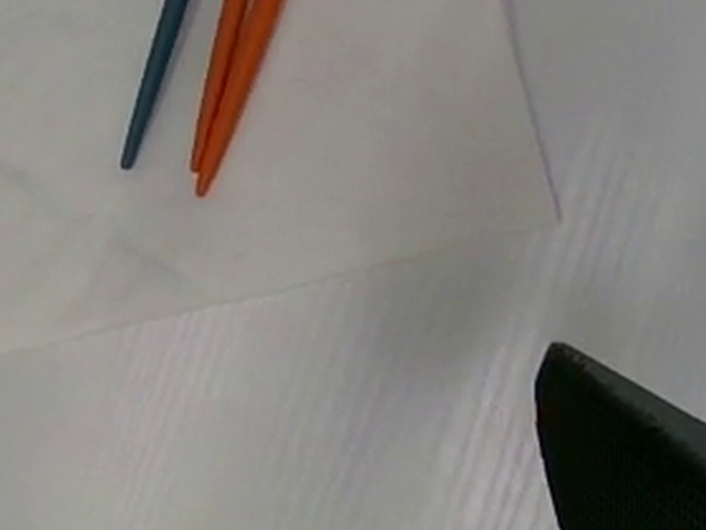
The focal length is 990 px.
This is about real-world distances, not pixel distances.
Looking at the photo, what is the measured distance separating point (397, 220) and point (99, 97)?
11.2 cm

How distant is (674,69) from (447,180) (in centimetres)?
6.8

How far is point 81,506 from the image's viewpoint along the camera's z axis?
1.098 ft

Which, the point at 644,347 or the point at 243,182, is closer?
the point at 644,347

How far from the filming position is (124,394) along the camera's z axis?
0.328 metres

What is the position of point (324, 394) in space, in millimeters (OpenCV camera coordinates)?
(-9, 40, 306)

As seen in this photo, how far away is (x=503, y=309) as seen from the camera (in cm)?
28.9

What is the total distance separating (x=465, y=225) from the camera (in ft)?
0.956

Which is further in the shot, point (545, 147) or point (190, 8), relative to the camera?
point (190, 8)

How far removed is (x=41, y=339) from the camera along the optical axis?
33.8cm

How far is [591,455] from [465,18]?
0.186 meters

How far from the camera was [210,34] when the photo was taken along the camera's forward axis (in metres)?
0.314

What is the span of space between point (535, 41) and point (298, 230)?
0.090m

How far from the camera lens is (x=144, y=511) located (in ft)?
1.072

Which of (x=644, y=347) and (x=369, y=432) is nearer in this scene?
(x=644, y=347)

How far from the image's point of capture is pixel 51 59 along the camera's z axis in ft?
1.093

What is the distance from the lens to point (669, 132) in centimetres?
27.4

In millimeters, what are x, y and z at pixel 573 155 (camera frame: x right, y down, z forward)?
(61, -31, 281)

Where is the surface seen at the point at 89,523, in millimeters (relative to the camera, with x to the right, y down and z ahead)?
(-91, 89, 334)

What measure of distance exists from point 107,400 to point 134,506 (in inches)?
1.44

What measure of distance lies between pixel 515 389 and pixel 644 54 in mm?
100
